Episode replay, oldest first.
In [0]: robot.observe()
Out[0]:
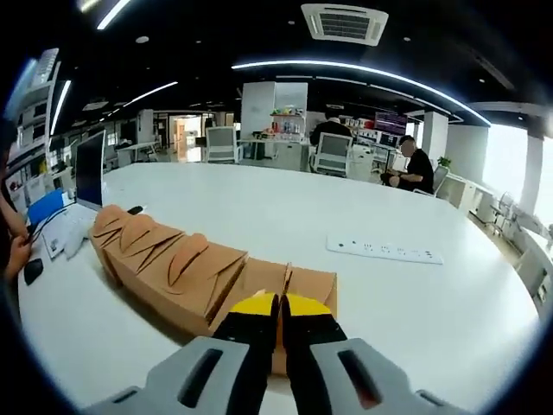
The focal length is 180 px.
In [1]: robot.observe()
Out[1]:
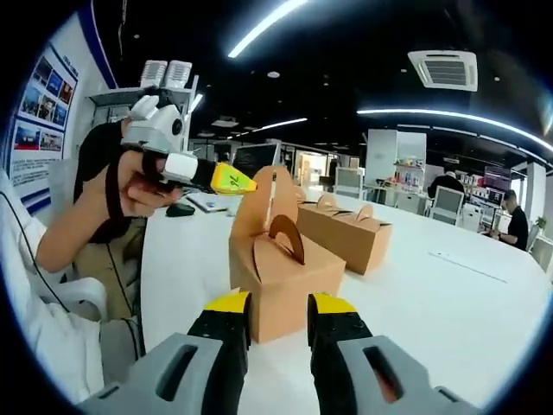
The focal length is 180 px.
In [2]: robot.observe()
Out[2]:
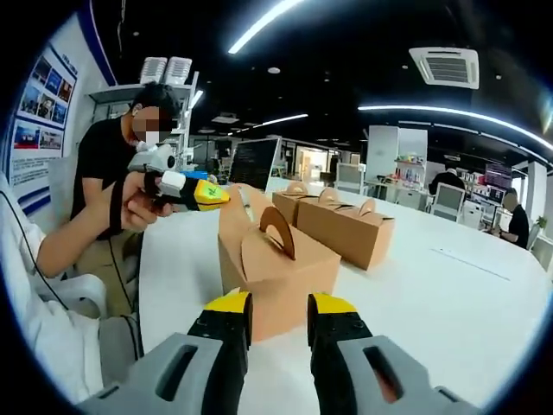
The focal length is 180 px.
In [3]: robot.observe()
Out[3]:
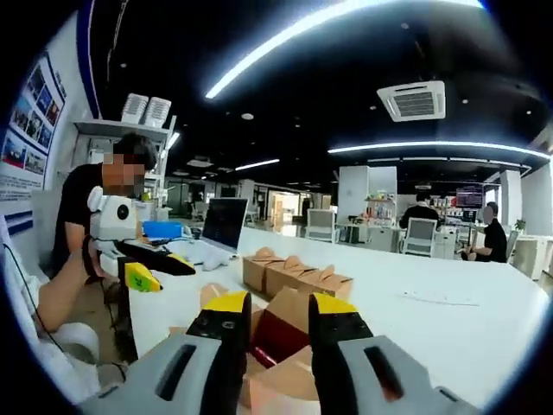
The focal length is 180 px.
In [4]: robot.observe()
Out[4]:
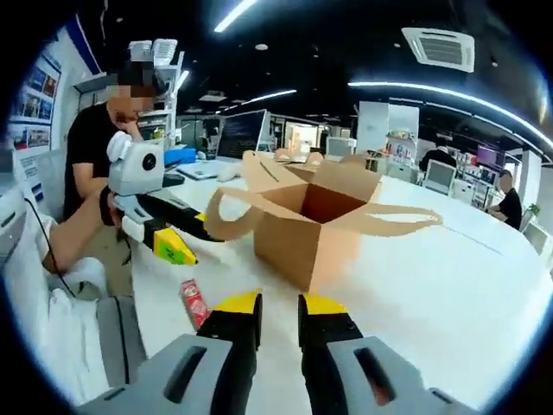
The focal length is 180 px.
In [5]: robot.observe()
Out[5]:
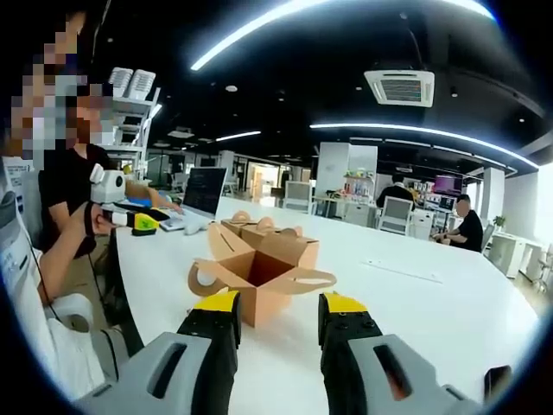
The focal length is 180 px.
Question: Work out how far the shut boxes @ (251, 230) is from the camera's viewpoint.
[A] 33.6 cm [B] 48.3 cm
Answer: B

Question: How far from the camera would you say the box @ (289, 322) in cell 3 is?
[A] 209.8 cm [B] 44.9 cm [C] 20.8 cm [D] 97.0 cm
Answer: C

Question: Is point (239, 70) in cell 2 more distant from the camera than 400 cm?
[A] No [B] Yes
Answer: A

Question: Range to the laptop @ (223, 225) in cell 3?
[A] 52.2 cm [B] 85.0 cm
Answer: B

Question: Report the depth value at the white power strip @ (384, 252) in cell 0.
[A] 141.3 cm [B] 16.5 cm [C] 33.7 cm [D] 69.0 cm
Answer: C

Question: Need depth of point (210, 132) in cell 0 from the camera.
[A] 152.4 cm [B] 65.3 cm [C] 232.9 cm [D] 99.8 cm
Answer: C

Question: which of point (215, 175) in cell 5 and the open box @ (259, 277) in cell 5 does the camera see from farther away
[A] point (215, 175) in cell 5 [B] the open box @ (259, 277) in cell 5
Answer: A

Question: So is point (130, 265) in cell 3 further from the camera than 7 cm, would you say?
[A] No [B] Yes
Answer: B

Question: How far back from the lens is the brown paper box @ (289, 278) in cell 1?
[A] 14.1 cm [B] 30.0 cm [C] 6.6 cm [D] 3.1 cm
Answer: A

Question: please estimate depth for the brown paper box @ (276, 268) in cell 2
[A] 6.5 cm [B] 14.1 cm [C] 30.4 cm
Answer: B

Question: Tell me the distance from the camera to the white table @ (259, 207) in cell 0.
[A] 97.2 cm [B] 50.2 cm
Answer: B

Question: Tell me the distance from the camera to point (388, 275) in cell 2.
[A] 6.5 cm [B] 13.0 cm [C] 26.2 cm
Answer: C

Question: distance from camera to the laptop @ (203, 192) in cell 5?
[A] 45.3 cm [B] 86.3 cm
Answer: B

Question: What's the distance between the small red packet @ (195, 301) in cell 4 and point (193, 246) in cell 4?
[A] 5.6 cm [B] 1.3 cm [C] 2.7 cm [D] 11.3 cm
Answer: D

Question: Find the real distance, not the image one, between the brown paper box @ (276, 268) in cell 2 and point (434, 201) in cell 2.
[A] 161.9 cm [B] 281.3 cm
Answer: B

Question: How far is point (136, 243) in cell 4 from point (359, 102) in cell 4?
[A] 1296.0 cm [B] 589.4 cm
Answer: B

